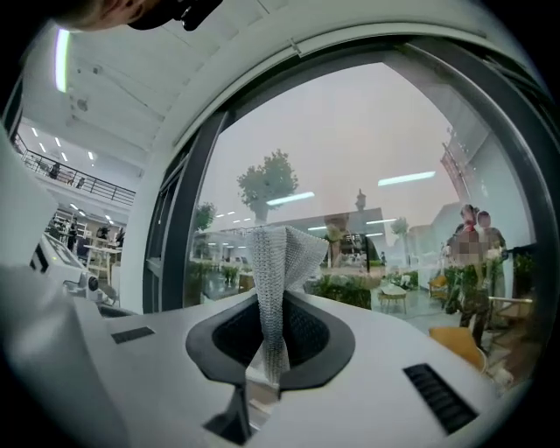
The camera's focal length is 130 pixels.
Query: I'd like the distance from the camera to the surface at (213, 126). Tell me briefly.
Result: About 88.1 centimeters.
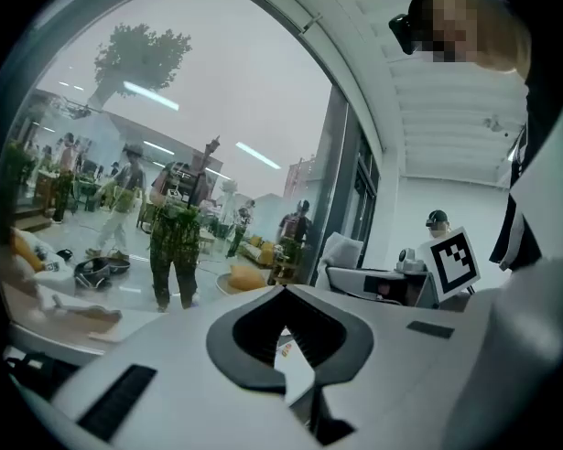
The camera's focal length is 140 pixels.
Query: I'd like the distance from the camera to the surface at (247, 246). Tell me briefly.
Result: About 74.8 centimeters.
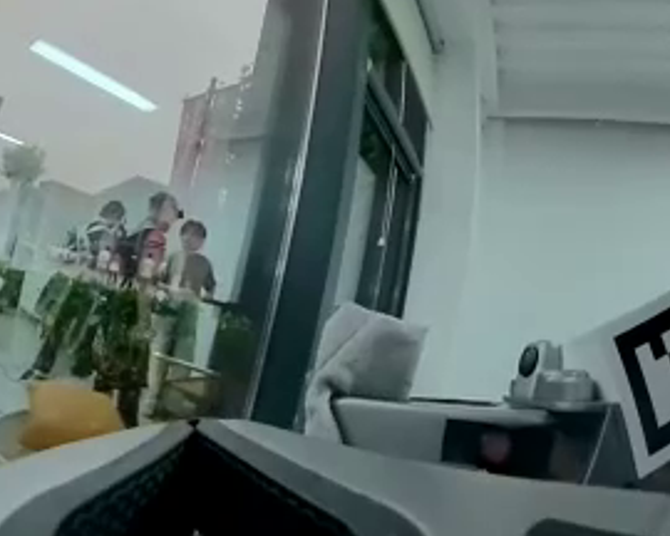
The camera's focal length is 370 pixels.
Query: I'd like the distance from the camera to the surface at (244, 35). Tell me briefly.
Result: About 95.2 centimeters.
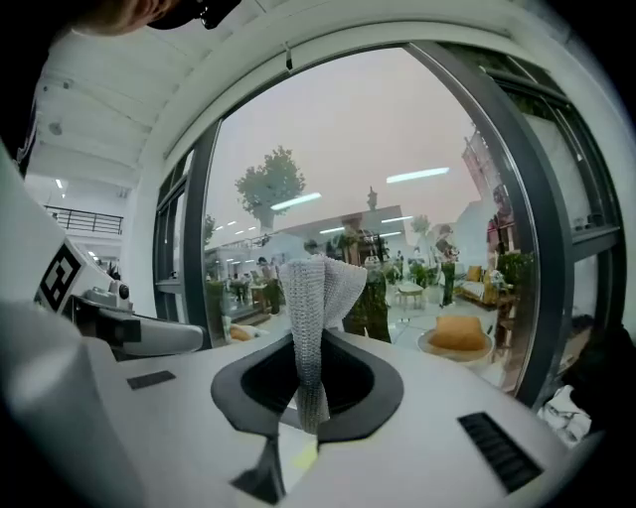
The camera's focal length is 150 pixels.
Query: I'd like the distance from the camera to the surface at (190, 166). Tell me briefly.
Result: About 76.7 centimeters.
